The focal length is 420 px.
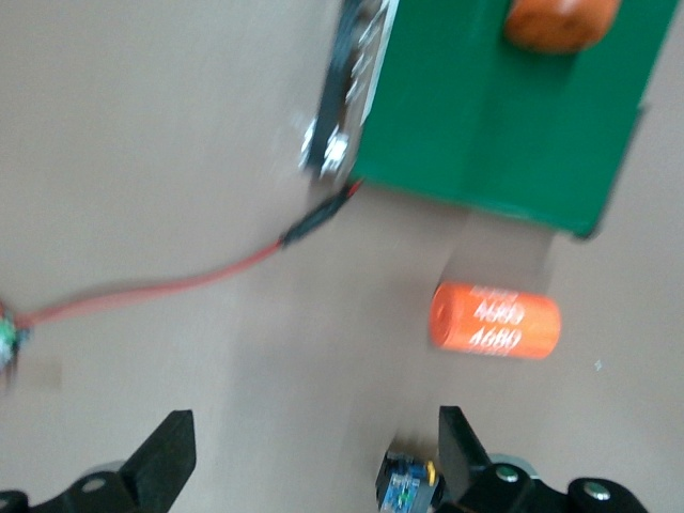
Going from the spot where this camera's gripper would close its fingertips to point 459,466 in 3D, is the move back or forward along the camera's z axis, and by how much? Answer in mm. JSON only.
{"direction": "back", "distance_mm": 42}

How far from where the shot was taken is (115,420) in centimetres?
31.3

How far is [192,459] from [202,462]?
0.21 meters

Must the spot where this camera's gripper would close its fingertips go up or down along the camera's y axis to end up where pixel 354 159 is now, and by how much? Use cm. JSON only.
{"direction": "up", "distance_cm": 11.7}

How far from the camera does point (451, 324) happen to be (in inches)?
11.01

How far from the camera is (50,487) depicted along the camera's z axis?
31.9cm

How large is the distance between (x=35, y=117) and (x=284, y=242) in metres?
0.18

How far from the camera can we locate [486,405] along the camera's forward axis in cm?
34.3

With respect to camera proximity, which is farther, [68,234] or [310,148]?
[68,234]

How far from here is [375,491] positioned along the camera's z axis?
13.84 inches

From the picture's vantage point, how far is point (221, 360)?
0.31 metres

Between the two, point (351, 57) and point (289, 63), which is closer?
point (351, 57)

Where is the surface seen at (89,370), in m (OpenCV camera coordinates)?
(-0.189, 0.080, 0.302)

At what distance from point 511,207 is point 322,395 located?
19.9 centimetres

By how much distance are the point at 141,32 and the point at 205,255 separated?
0.484 ft

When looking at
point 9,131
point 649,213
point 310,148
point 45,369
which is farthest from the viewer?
point 649,213

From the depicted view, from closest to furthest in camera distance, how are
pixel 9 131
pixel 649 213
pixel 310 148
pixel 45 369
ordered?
pixel 310 148 → pixel 9 131 → pixel 45 369 → pixel 649 213

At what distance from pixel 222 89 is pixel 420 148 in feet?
0.46

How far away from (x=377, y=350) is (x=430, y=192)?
141mm

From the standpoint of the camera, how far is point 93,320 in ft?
0.97

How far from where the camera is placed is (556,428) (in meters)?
0.35

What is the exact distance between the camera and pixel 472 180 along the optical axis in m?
0.23

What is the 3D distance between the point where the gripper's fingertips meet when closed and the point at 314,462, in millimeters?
203

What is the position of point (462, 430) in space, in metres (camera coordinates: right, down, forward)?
(0.037, 0.053, 0.129)

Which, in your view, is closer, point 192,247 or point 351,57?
point 351,57

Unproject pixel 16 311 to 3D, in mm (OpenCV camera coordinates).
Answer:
(-231, 35, 288)

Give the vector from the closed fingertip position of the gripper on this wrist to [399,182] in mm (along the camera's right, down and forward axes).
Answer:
(40, -106, 65)
